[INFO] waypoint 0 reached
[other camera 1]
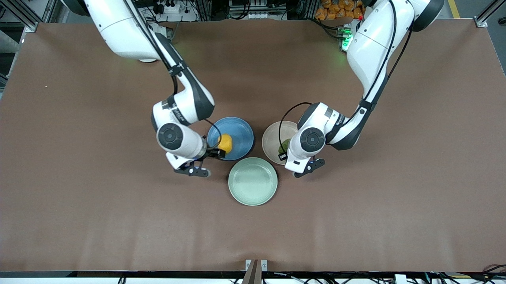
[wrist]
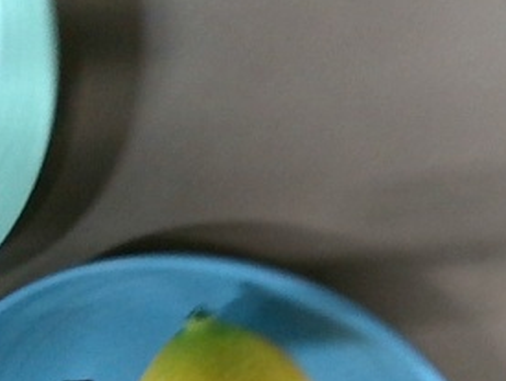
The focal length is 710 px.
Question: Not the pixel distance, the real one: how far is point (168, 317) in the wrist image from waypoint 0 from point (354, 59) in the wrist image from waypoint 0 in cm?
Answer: The vector from point (168, 317) in the wrist image from waypoint 0 to point (354, 59) in the wrist image from waypoint 0 has a length of 10.2 centimetres.

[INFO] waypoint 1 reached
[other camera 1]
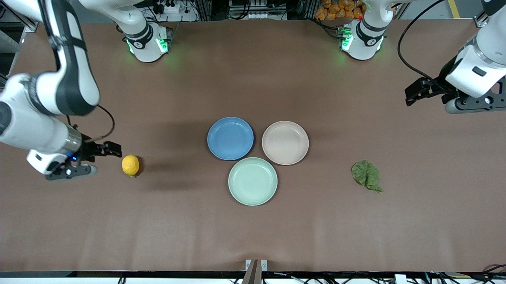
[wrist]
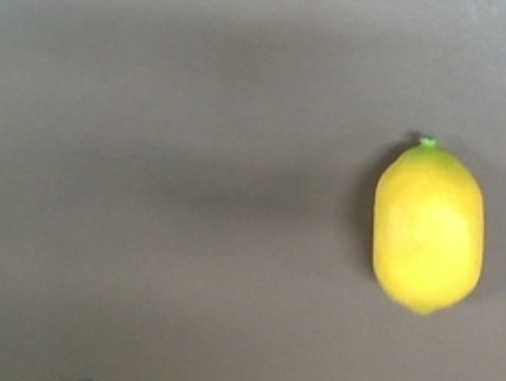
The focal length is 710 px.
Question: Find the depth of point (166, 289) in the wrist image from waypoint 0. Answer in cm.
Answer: The distance from the camera to point (166, 289) in the wrist image from waypoint 0 is 23.3 centimetres.

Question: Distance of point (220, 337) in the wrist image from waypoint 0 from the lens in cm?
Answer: The camera is separated from point (220, 337) in the wrist image from waypoint 0 by 21.5 centimetres.

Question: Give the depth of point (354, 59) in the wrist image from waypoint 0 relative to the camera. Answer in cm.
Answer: Seen from the camera, point (354, 59) in the wrist image from waypoint 0 lies at a depth of 20.4 centimetres.

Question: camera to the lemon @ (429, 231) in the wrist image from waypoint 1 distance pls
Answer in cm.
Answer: The range from the camera to the lemon @ (429, 231) in the wrist image from waypoint 1 is 33.3 centimetres.

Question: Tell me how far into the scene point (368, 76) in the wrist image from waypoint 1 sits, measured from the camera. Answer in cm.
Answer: The distance from the camera to point (368, 76) in the wrist image from waypoint 1 is 38.7 centimetres.

